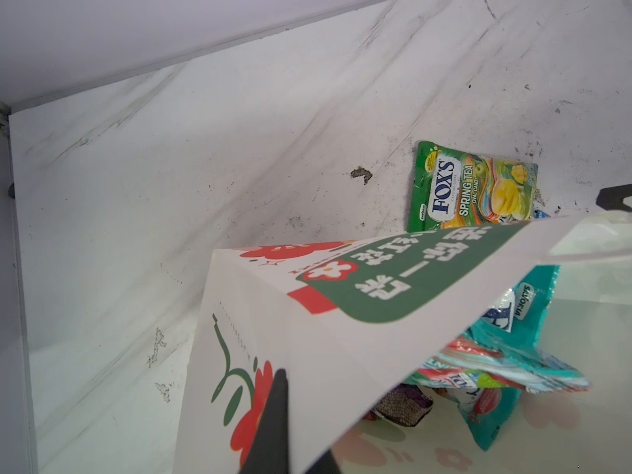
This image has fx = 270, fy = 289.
Query: What's the distance from my viewpoint to pixel 215,231? In cm, please. Digits only.
Result: 38.4
Query: What's the z-distance of pixel 524,188 from the camera? In cm, please. Digits only.
Result: 38.7
Query: Measure pixel 193,249 to pixel 70,113, straight line. In cm, please. Digits only.
Result: 31.0
Query: Identify whichever of pixel 481,40 and pixel 70,113 lies farther from the camera.
Result: pixel 481,40
Query: I want to know how far pixel 193,249 is from the camera. In cm, please. Digits only.
Result: 37.7
Query: Please determine how far apart pixel 87,114 and pixel 481,40 are. In cm, please. Digits only.
Result: 66.6
Query: Camera-to-pixel 87,114 range? In cm, please. Digits only.
Result: 40.5
Query: Distance of pixel 215,231 relative to pixel 78,125? In cm, please. Digits only.
Result: 29.2
